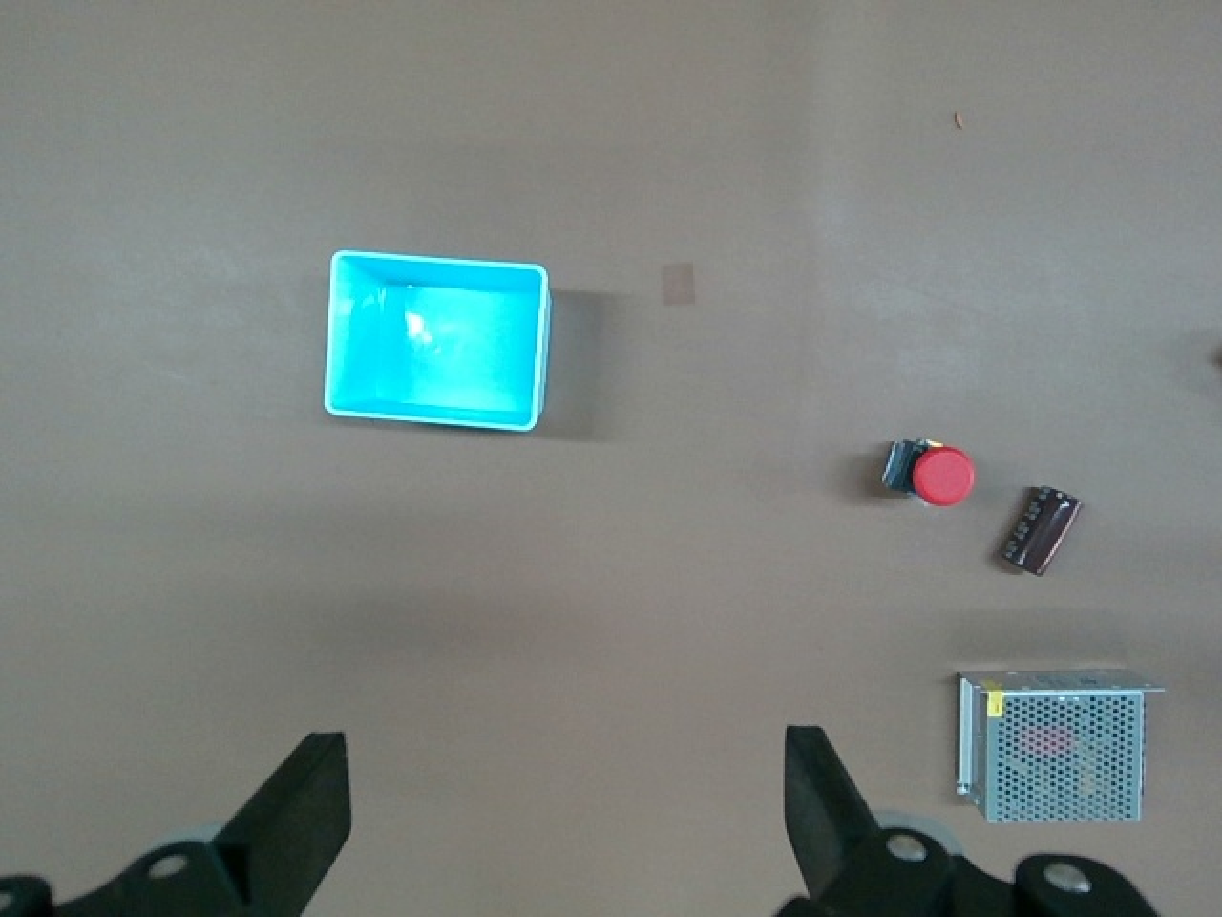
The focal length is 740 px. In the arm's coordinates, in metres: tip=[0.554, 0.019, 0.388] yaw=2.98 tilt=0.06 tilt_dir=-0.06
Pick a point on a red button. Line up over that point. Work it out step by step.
Red button: pixel (944, 476)
Spot straight below the gripper: (635, 499)
Error right in the image ≈ 0.201 m
Error up in the image ≈ 0.024 m
Image right, in the arm's axes = (cos(yaw), sin(yaw)) = (cos(2.98), sin(2.98)) = (-0.987, 0.161)
Image up, in the arm's axes = (-sin(yaw), cos(yaw)) = (-0.161, -0.987)
Move = error right × image right + error up × image up = 0.201 × (-0.987, 0.161) + 0.024 × (-0.161, -0.987) = (-0.202, 0.009) m
Goal = tip + move = (0.554, 0.019) + (-0.202, 0.009) = (0.352, 0.028) m
Distance to move = √((-0.202)² + 0.009²) = 0.202 m
Lined up already (within 0.02 m)? 0.202 ≥ 0.02, so no
